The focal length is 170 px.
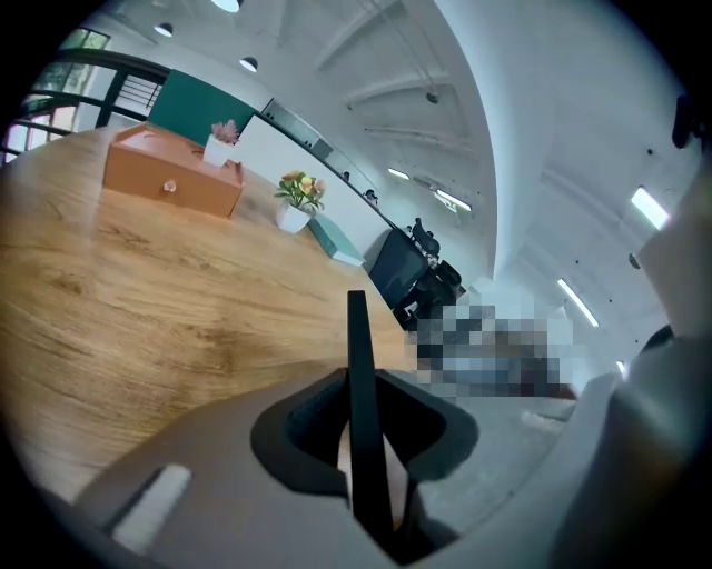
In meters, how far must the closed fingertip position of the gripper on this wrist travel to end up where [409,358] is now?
0.336

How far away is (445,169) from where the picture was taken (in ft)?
11.127

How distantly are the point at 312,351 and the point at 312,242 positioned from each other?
0.345m

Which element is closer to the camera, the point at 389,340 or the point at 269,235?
the point at 269,235

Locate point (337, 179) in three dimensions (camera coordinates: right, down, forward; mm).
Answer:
(-97, -523, 736)

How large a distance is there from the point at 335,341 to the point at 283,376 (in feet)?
0.355

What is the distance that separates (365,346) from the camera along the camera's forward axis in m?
0.106

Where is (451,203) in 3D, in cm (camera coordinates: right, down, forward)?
(257.1, -227.3, 400.8)

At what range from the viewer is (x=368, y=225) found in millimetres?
1012

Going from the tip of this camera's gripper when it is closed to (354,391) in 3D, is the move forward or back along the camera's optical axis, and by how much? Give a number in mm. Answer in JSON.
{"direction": "back", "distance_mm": 25}

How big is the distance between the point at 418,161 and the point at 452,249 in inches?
106.09

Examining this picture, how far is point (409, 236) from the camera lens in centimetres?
119.9

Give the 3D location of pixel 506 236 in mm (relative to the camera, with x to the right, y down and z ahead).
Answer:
(2614, -882, 2313)

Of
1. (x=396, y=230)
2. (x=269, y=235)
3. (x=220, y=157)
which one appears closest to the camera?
(x=220, y=157)

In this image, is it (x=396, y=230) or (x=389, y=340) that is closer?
(x=389, y=340)

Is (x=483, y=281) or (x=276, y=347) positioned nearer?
(x=276, y=347)

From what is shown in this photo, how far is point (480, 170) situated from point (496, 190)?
196.7 centimetres

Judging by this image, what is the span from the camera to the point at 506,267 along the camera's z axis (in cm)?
346.5

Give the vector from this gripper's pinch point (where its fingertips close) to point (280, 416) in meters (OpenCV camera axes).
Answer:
(-0.038, -0.002, -0.056)

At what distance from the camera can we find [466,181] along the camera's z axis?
3110 mm

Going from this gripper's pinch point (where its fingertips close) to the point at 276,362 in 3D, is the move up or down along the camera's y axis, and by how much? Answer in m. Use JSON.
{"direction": "down", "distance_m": 0.030}

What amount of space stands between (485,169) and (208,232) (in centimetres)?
409.2

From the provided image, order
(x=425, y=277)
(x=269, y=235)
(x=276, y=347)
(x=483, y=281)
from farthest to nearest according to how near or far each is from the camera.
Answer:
(x=483, y=281) → (x=425, y=277) → (x=269, y=235) → (x=276, y=347)

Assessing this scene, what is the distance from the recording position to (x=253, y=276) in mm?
221

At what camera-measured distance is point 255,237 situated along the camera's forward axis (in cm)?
28.7

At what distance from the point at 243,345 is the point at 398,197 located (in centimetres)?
620.0

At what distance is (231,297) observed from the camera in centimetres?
17.4
